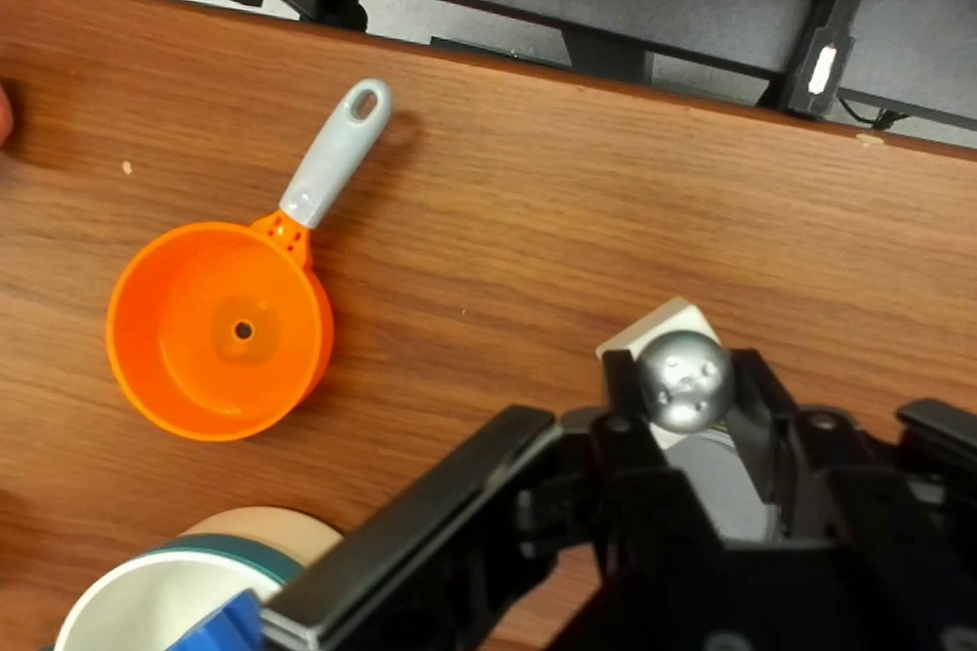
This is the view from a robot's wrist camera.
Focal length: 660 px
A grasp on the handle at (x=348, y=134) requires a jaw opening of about 1.9 cm.
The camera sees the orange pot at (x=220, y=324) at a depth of 29.7 cm.
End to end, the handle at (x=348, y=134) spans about 6.5 cm.
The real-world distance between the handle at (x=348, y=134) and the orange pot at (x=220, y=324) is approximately 10.9 cm.
